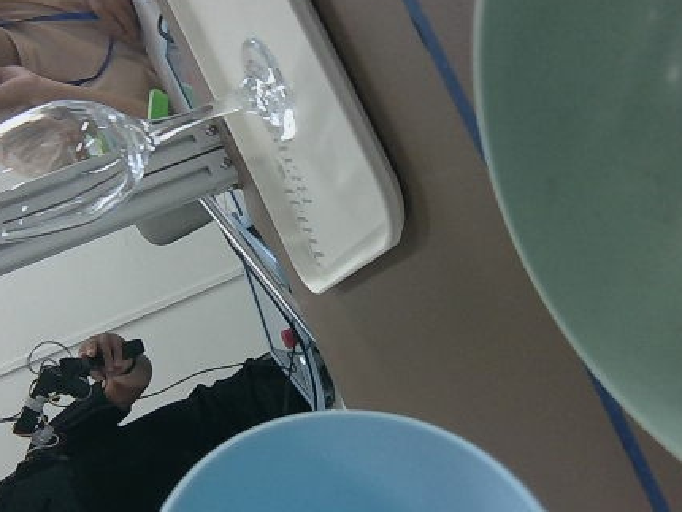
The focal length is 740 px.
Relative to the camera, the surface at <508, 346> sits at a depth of 343 mm.
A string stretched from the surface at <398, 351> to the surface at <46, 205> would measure 238 mm.
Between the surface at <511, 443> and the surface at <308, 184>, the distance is 221 mm.
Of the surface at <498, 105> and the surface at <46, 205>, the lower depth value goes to the surface at <498, 105>.
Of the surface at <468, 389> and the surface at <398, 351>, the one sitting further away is the surface at <398, 351>.
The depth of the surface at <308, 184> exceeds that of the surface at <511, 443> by 126 mm.
